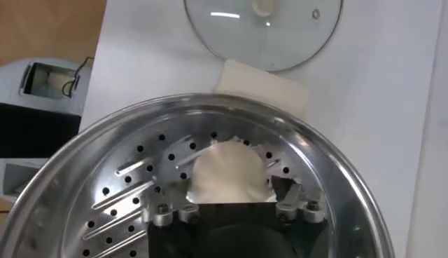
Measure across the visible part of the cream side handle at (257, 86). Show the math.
True size ~ 7.5 cm
Endpoints: (221, 75), (307, 102)
Size in the image = sqrt((307 - 221)**2 + (102 - 75)**2) = 90 px
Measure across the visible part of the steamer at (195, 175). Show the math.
True size ~ 26.5 cm
Endpoints: (36, 175), (360, 175)
Size in the image = 360 - 36 = 324 px
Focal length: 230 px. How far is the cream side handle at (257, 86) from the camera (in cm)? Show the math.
Distance from the camera = focal length * true size / size in the image = 230 * 7.5 / 90 = 19.2 cm
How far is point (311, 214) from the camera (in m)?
0.149
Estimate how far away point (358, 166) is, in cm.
40.9
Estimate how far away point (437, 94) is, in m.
0.425
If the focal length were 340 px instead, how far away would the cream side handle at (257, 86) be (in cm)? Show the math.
Distance from the camera = focal length * true size / size in the image = 340 * 7.5 / 90 = 28.3 cm
